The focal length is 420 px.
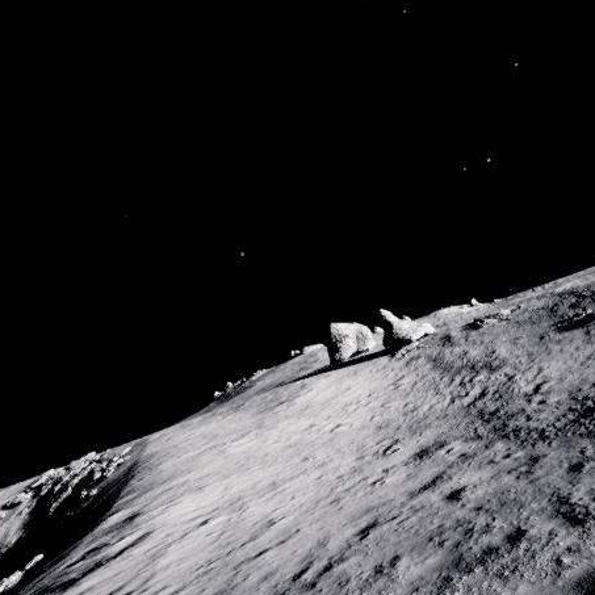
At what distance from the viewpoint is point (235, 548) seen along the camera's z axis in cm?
1305

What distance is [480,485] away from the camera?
436 inches

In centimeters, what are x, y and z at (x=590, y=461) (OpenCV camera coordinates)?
(727, 412, 959)

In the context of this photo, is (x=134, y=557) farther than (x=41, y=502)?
No

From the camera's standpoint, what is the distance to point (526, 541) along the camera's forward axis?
6.68 metres

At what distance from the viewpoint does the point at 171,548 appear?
49.6 ft

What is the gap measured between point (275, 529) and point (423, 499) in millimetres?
5183

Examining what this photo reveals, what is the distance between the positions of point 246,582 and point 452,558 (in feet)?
17.4

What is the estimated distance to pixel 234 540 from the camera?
45.6ft

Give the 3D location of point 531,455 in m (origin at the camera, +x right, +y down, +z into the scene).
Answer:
(7.37, 5.02, 12.35)

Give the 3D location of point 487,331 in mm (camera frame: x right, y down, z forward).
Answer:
(21471, 4069, 44964)

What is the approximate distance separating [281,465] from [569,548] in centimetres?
2131

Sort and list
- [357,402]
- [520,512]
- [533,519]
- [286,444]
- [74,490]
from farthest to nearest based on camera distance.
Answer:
[74,490] > [357,402] > [286,444] > [520,512] > [533,519]

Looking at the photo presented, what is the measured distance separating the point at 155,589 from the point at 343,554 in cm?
567

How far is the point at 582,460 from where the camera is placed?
9918 mm

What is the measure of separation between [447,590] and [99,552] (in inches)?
661

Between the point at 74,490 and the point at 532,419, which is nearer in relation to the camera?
the point at 532,419

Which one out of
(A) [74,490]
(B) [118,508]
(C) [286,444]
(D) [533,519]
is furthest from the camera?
(A) [74,490]

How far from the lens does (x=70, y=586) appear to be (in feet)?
48.9

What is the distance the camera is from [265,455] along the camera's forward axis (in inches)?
1161

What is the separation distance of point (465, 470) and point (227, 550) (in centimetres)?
799

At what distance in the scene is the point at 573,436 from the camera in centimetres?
1261
